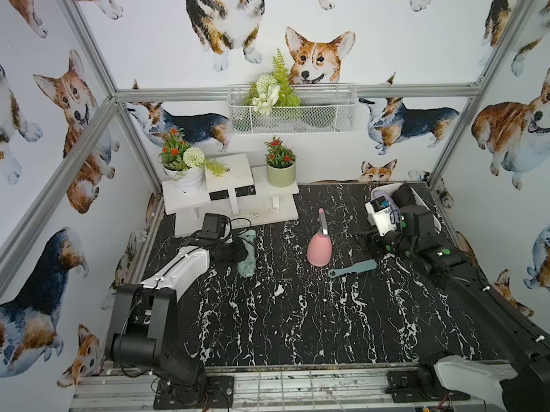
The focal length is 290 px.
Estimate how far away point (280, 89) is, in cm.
80.4
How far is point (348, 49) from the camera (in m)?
0.874
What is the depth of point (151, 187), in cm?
122.9
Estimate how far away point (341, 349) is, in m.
0.821
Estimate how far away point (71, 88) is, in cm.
76.9
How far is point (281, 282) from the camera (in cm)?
95.5
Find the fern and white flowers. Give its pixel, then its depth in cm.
(269, 91), 80.4 cm
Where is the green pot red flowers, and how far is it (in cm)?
(281, 161), 92.6 cm
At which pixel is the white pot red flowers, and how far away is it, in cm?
(185, 166), 89.9 cm
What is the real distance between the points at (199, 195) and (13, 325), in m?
0.566
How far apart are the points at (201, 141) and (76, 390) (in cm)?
84.7
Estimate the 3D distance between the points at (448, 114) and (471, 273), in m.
0.729
